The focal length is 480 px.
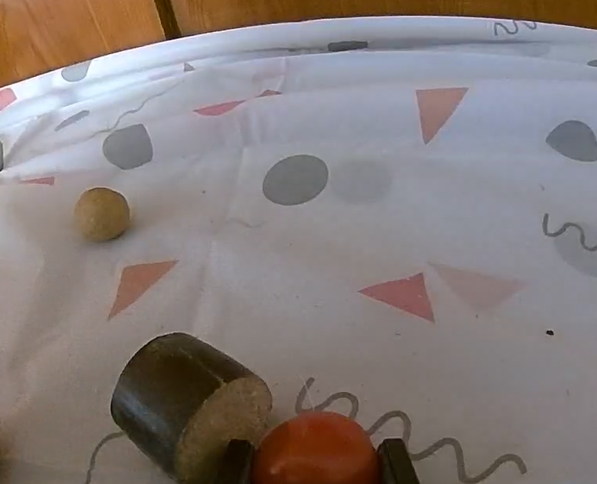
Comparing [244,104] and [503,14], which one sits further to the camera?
[503,14]

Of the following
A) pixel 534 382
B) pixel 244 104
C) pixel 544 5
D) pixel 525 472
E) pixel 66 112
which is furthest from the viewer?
pixel 66 112

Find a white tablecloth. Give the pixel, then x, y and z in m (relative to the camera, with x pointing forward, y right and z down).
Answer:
(483, 217), at (0.183, 0.073, -0.011)

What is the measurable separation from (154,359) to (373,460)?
0.059 m

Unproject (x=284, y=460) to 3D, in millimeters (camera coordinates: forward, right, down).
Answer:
(99, -3, 48)

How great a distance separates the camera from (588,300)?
0.473 ft

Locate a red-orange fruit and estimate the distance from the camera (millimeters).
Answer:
(316, 470), 97 millimeters

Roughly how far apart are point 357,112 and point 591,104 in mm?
120

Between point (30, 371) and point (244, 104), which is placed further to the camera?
point (244, 104)

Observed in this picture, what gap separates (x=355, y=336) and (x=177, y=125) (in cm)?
15.4

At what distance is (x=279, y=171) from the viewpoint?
0.739ft

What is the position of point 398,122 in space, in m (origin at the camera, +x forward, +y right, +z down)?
(0.224, 0.047, -0.058)

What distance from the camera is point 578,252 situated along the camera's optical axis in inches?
6.36

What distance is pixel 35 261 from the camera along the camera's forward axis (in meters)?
0.205

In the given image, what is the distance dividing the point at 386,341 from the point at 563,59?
0.272 meters

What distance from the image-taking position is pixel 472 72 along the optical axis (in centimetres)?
28.0

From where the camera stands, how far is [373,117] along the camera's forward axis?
0.226 meters

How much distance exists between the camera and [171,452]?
99 millimetres

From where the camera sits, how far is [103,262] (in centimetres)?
19.8
